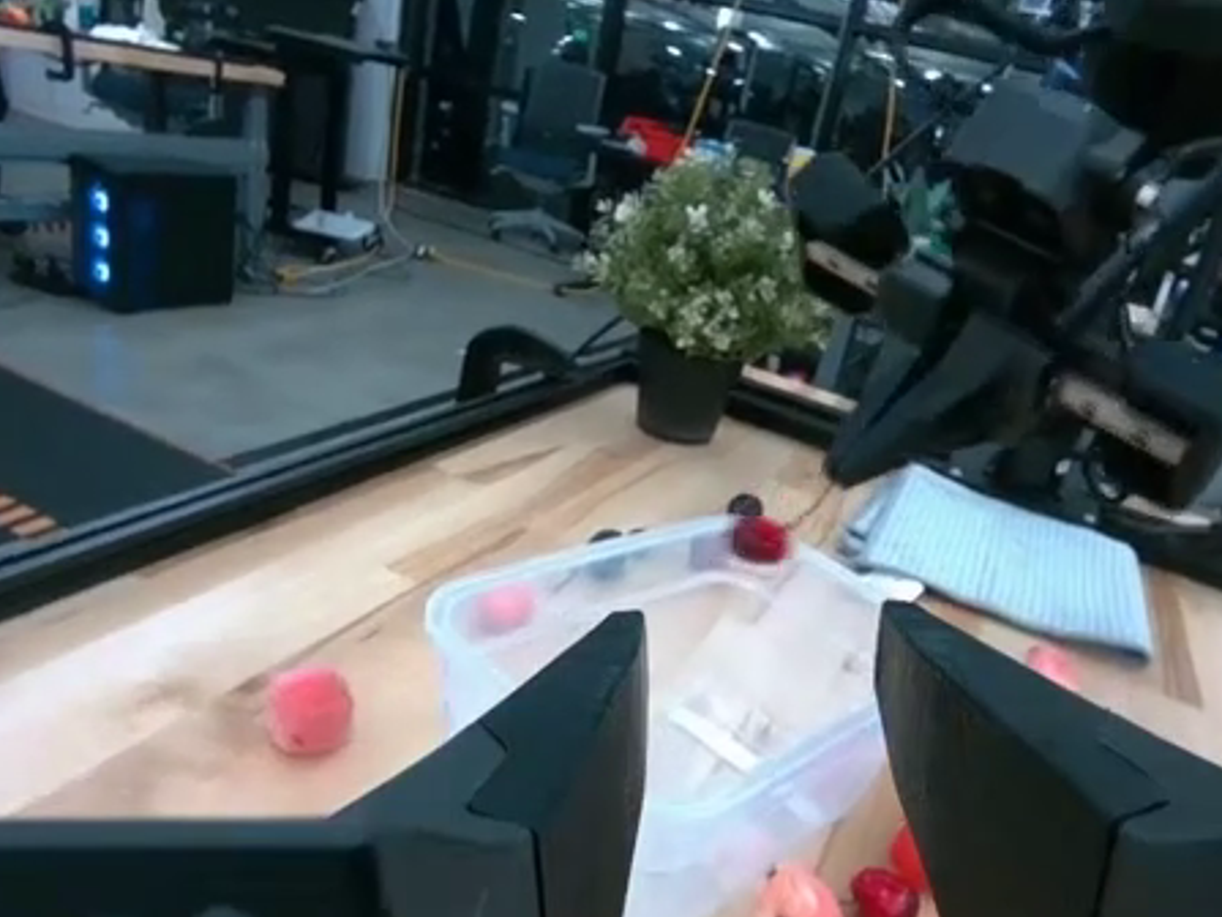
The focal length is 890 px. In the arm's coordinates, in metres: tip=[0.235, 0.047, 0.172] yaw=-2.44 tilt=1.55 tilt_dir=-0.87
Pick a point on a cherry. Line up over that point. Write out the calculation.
Cherry: pixel (890, 904)
Spot straight below the gripper: below the picture
Gap right in the picture: about 0.104 m
Gap up in the picture: about 0.131 m
Picture right, in the arm's axes = (cos(yaw), sin(yaw)) = (cos(-2.44), sin(-2.44)) = (-0.764, -0.645)
Picture up, in the arm's axes = (-sin(yaw), cos(yaw)) = (0.645, -0.764)
Move = gap right * picture right + gap up * picture up = 0.104 * (-0.764, -0.645) + 0.131 * (0.645, -0.764) = (0.005, -0.167) m
Goal = tip + move = (0.235, 0.047) + (0.005, -0.167) = (0.240, -0.120) m
Length of the move = sqrt(0.005^2 + (-0.167)^2) = 0.167 m
Lined up to begin with (within 0.02 m)? 0.167 >= 0.02, so no
